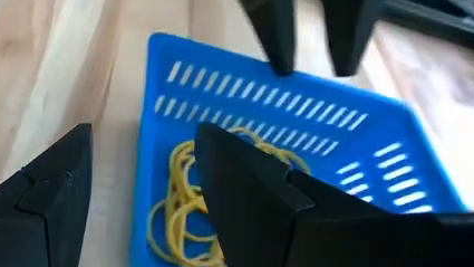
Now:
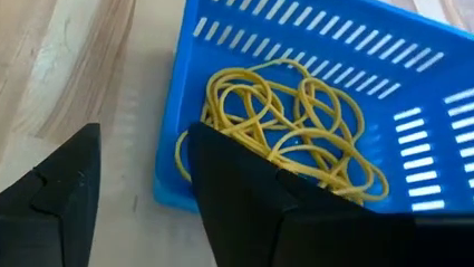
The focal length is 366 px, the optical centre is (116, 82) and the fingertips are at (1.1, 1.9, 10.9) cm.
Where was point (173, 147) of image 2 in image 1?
[145, 222]
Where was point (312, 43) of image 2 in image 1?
[259, 111]
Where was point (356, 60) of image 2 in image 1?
[298, 124]
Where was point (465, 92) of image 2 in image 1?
[392, 145]
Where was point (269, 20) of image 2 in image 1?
[219, 95]
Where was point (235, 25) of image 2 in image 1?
[190, 100]
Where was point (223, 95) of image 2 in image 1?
[186, 167]
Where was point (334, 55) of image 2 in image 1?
[279, 121]
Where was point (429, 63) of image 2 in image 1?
[358, 122]
